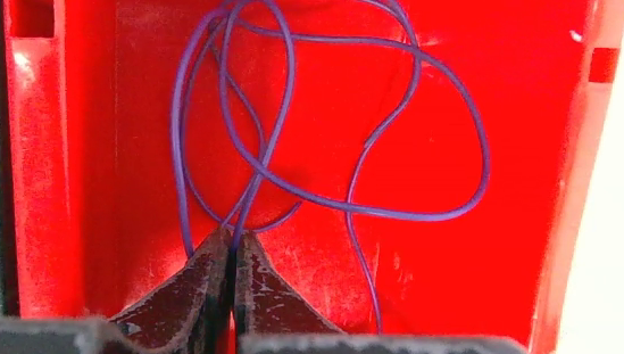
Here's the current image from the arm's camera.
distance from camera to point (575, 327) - 9.1 in
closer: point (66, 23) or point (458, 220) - point (66, 23)
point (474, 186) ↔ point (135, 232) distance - 4.2 in
